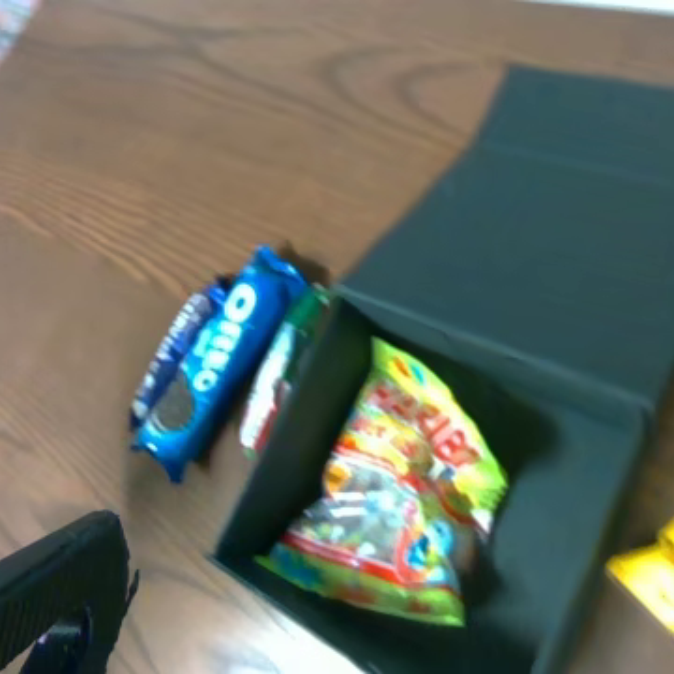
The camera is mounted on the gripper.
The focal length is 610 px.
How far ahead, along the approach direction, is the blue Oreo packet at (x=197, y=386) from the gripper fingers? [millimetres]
323 millimetres
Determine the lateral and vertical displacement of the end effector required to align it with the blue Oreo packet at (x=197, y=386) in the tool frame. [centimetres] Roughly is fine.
left 16 centimetres / down 15 centimetres
